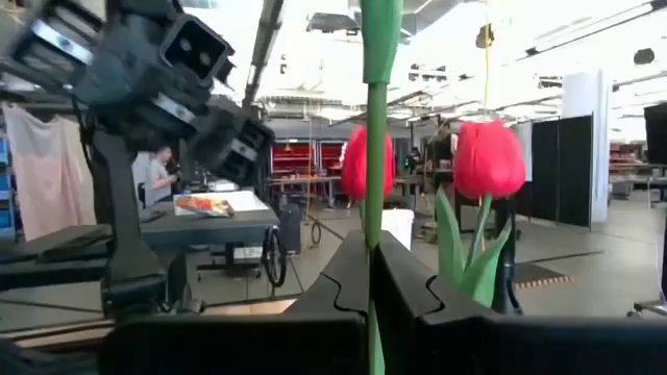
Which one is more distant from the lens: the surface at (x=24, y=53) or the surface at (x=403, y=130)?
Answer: the surface at (x=403, y=130)
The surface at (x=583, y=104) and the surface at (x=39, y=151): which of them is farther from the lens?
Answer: the surface at (x=583, y=104)
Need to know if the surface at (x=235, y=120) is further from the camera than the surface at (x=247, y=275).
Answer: no
